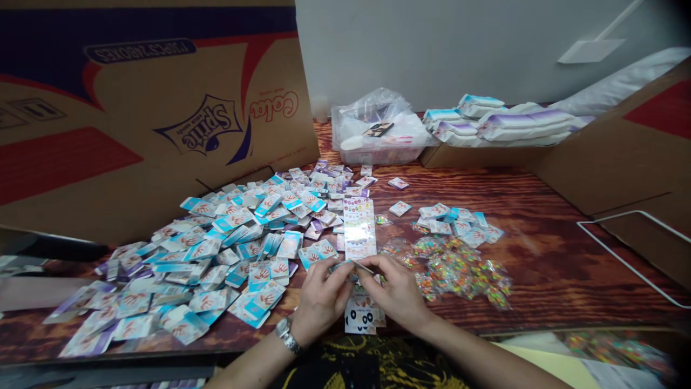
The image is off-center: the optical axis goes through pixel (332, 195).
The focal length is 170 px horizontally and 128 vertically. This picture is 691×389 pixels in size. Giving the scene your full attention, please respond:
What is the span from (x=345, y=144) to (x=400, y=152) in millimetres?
238

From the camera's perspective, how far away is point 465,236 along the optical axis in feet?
1.445

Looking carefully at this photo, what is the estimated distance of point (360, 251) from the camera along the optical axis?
399 millimetres

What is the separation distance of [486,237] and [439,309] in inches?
10.06

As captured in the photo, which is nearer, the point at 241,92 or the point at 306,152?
the point at 241,92

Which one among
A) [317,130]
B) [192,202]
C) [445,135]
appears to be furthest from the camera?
[317,130]

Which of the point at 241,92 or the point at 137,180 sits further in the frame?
the point at 137,180

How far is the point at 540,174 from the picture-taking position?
0.618 meters

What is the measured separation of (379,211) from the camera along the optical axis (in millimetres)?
526

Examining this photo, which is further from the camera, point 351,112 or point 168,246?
point 351,112

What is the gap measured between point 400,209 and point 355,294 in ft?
1.033

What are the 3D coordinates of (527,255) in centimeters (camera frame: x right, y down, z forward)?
(50.1, 20.6, 43.5)

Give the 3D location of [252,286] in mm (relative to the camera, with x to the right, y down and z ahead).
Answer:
(-178, 264, 370)

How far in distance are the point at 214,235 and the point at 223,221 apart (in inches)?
1.68

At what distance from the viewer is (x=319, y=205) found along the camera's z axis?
441 mm

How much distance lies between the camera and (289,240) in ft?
1.380

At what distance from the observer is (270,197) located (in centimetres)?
42.5

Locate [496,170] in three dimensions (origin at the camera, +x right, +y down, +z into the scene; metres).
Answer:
(0.619, -0.124, 0.643)

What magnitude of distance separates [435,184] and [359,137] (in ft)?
1.177

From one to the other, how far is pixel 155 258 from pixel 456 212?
29.20 inches

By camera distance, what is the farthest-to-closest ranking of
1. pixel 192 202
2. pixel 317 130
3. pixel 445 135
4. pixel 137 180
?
pixel 317 130
pixel 137 180
pixel 445 135
pixel 192 202

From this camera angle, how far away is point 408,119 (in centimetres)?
64.1

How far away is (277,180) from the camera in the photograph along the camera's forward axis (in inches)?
21.11
